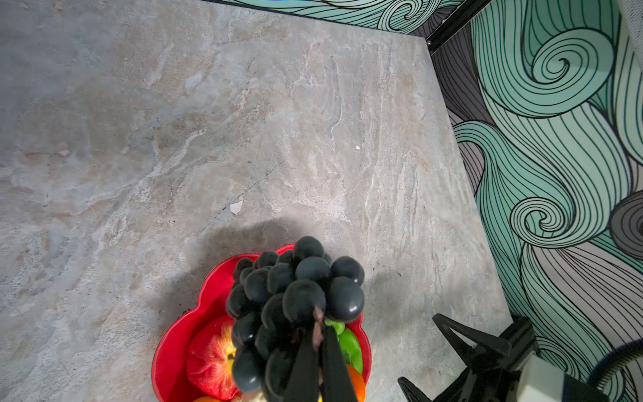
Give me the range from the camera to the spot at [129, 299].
About 0.255 meters.
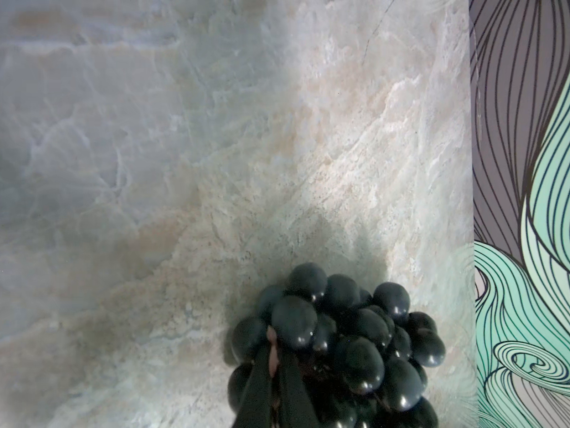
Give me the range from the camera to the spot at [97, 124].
About 0.070 meters.
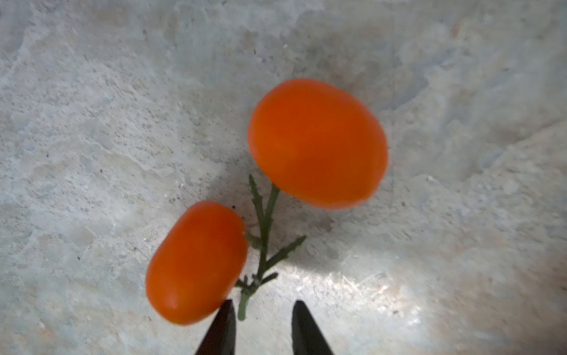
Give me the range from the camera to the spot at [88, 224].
About 0.125 meters.
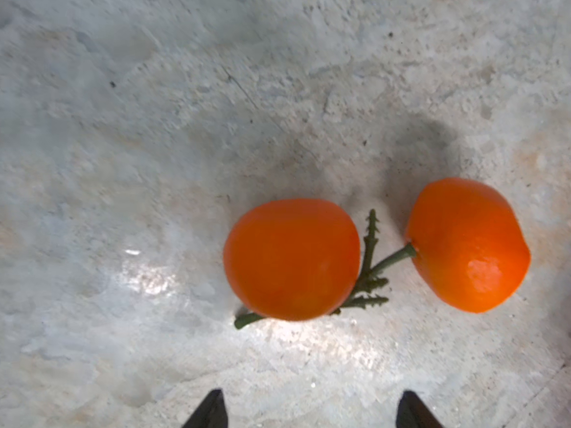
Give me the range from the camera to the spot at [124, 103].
About 0.115 meters.
